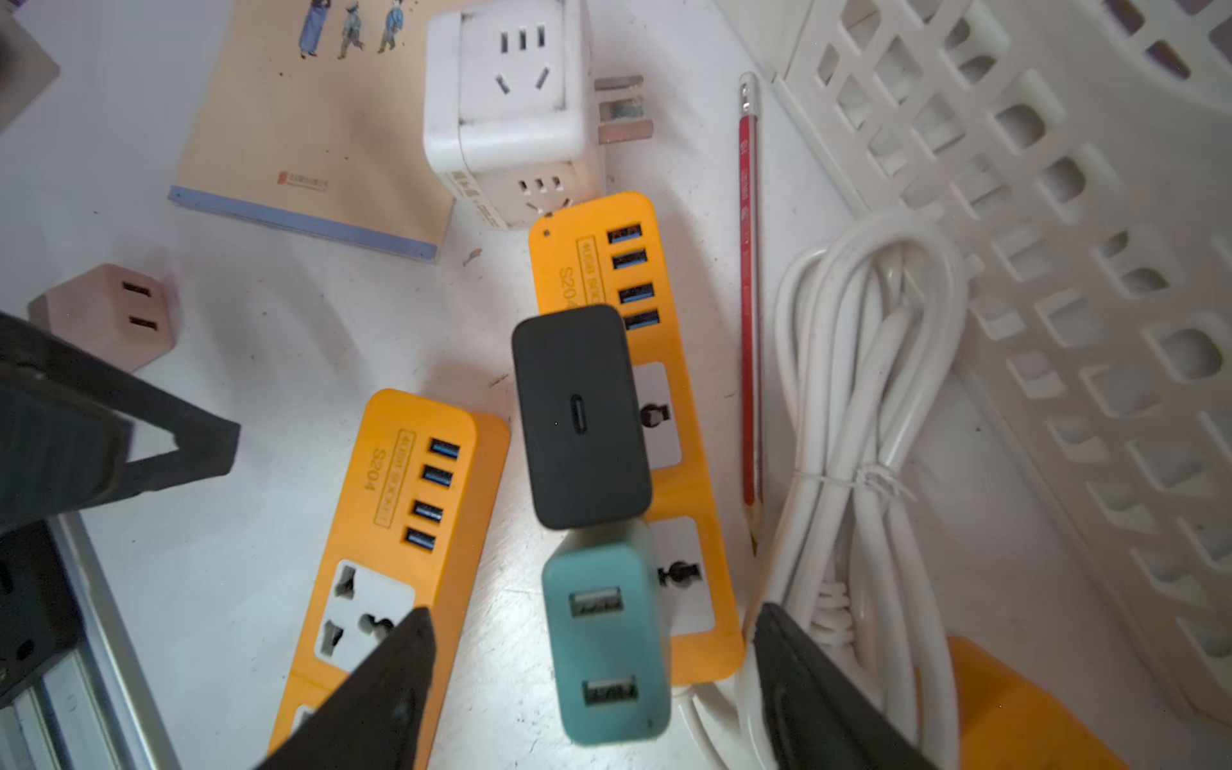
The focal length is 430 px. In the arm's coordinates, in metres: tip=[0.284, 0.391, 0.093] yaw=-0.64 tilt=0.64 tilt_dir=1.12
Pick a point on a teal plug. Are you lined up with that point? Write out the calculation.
Teal plug: at (609, 633)
Spot straight below the gripper: (602, 622)
Offset right in the image ≈ 0.001 m
Offset up in the image ≈ -0.002 m
Image right, in the arm's axes = (cos(yaw), sin(yaw)) = (cos(-0.64), sin(-0.64)) = (0.802, -0.597)
Image up, in the arm's axes = (-sin(yaw), cos(yaw)) = (0.597, 0.802)
Move = offset right * image right + offset up * image up = 0.001 * (0.802, -0.597) + (-0.002) * (0.597, 0.802) = (0.000, -0.002) m
Target = tip + move = (0.284, 0.391) + (0.000, -0.002) = (0.284, 0.389) m
Length of the move = sqrt(0.000^2 + (-0.002)^2) = 0.002 m
Lined up (within 0.02 m)? 0.002 < 0.02, so yes
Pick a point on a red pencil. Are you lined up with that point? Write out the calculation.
Red pencil: at (747, 285)
Spot straight below the gripper: (602, 622)
Offset right in the image ≈ 0.050 m
Offset up in the image ≈ 0.102 m
Image right, in the arm's axes = (cos(yaw), sin(yaw)) = (cos(-0.64), sin(-0.64)) = (0.802, -0.597)
Image up, in the arm's axes = (-sin(yaw), cos(yaw)) = (0.597, 0.802)
Move = offset right * image right + offset up * image up = 0.050 * (0.802, -0.597) + 0.102 * (0.597, 0.802) = (0.101, 0.052) m
Target = tip + move = (0.284, 0.391) + (0.101, 0.052) = (0.385, 0.443) m
Length of the move = sqrt(0.101^2 + 0.052^2) = 0.114 m
Lined up (within 0.02 m)? 0.114 >= 0.02, so no
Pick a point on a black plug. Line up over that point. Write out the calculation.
Black plug: at (581, 412)
Spot straight below the gripper: (602, 622)
Offset right in the image ≈ -0.005 m
Offset up in the image ≈ 0.045 m
Image right, in the arm's axes = (cos(yaw), sin(yaw)) = (cos(-0.64), sin(-0.64)) = (0.802, -0.597)
Image up, in the arm's axes = (-sin(yaw), cos(yaw)) = (0.597, 0.802)
Move = offset right * image right + offset up * image up = -0.005 * (0.802, -0.597) + 0.045 * (0.597, 0.802) = (0.023, 0.039) m
Target = tip + move = (0.284, 0.391) + (0.023, 0.039) = (0.307, 0.430) m
Length of the move = sqrt(0.023^2 + 0.039^2) = 0.045 m
Lined up already (within 0.02 m)? 0.045 >= 0.02, so no
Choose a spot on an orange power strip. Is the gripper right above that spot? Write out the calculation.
Orange power strip: at (586, 266)
Spot straight below the gripper: (602, 622)
Offset right in the image ≈ -0.012 m
Offset up in the image ≈ 0.100 m
Image right, in the arm's axes = (cos(yaw), sin(yaw)) = (cos(-0.64), sin(-0.64)) = (0.802, -0.597)
Image up, in the arm's axes = (-sin(yaw), cos(yaw)) = (0.597, 0.802)
Move = offset right * image right + offset up * image up = -0.012 * (0.802, -0.597) + 0.100 * (0.597, 0.802) = (0.050, 0.087) m
Target = tip + move = (0.284, 0.391) + (0.050, 0.087) = (0.334, 0.478) m
Length of the move = sqrt(0.050^2 + 0.087^2) = 0.100 m
Lined up (within 0.02 m)? 0.100 >= 0.02, so no
